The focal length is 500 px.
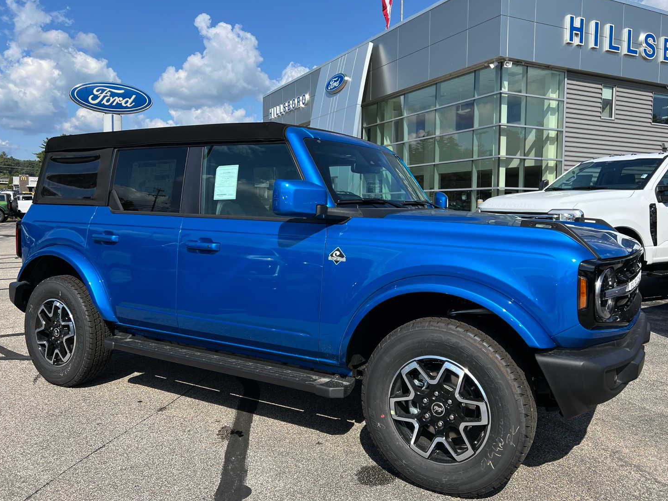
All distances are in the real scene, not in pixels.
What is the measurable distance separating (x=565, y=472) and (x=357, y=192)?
2043mm

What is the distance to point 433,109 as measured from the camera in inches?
673

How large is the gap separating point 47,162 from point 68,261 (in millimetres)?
1047

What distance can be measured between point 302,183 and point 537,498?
2050 millimetres

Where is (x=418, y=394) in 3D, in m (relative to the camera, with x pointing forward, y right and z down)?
(2.64, 0.45, 0.75)

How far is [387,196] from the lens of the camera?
3.46 meters

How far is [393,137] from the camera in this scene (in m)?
19.4

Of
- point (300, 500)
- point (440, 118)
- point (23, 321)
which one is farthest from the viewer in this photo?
point (440, 118)

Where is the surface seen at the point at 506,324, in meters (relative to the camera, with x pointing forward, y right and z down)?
(2.63, 0.91, 0.39)

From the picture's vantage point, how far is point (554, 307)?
2.33 metres

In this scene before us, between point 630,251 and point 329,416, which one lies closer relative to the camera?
point 630,251

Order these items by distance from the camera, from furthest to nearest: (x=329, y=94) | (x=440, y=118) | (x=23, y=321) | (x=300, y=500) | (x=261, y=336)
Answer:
(x=329, y=94), (x=440, y=118), (x=23, y=321), (x=261, y=336), (x=300, y=500)

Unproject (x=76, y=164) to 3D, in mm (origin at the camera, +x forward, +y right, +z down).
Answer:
(4257, -2149, -723)

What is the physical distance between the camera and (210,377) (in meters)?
4.41

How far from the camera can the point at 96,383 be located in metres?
4.25

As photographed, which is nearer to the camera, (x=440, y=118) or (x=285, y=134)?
(x=285, y=134)

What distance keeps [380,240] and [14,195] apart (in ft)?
152

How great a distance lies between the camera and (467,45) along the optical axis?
1479cm

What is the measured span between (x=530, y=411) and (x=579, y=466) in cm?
82

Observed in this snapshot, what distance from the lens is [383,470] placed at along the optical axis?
2.86 meters

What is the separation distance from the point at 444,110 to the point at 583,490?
50.7 feet

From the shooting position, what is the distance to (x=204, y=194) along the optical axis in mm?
3513

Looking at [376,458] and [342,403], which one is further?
[342,403]
